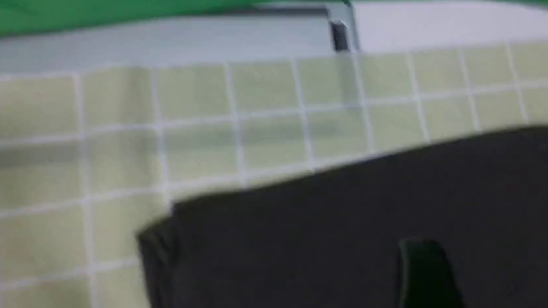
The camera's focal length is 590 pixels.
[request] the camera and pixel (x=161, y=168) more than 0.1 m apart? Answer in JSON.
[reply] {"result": true}
